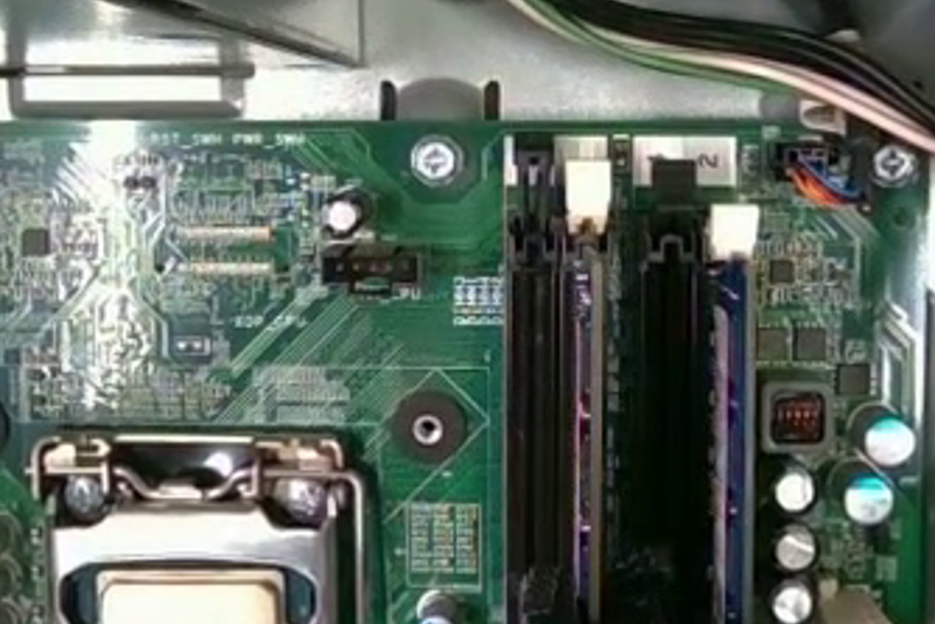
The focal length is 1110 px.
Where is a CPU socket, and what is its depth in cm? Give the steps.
Pixel: (208, 555)
Edges: (49, 620), (367, 600)
Span in the image = √((367 - 49)² + (620 - 600)²) = 319 px
Actual span ≈ 5.1 cm
Depth = focal length · actual span / span in the image = 1110 · 5.1 / 319 = 17.7 cm
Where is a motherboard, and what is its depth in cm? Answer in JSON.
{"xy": [65, 446], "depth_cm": 17.7}
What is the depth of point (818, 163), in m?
0.175
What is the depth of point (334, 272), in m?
0.177
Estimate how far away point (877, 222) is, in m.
0.177
